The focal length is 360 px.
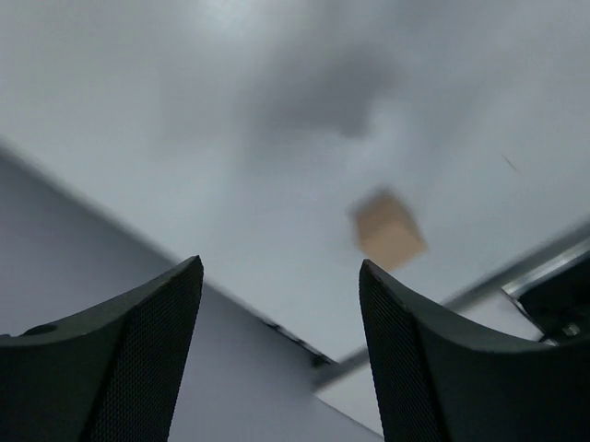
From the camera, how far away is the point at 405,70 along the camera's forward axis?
0.18m

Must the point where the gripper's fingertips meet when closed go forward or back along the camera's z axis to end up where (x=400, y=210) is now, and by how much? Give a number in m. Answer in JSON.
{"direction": "forward", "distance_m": 0.067}

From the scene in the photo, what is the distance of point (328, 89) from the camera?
0.19 metres

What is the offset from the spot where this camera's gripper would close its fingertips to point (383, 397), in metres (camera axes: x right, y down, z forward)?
(0.033, 0.035, -0.041)

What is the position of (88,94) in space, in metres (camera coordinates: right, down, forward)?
(-0.113, -0.071, 0.197)

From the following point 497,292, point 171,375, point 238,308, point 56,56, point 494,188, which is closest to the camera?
point 171,375

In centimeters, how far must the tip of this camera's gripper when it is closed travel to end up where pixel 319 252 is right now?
10.9

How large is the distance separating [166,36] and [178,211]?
0.11 meters

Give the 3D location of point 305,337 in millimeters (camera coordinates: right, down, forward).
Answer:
(10, 99, 312)

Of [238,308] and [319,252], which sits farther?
[238,308]

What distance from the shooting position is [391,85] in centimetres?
18.6

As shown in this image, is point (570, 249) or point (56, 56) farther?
point (570, 249)

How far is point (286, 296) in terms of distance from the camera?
0.931 ft

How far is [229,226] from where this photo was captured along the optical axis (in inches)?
9.65

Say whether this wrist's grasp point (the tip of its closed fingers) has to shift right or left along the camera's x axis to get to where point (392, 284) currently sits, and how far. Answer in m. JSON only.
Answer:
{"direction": "right", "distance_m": 0.037}

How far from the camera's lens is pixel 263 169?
0.718 ft

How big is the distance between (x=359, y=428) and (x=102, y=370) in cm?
35.3

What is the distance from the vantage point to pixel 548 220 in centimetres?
23.0

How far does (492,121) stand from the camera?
0.20 meters

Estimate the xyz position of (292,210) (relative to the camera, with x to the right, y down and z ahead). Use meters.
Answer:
(-0.001, -0.008, 0.235)

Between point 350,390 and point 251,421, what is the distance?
0.338ft

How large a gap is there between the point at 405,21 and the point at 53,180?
23.3cm

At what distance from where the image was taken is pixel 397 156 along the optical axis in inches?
8.23

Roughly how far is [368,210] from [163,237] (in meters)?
0.14

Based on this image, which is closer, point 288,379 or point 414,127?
point 414,127

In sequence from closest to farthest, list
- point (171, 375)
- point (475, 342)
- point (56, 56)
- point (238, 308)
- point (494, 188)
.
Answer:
point (475, 342) < point (171, 375) < point (56, 56) < point (494, 188) < point (238, 308)

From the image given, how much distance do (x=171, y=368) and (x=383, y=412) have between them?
67 millimetres
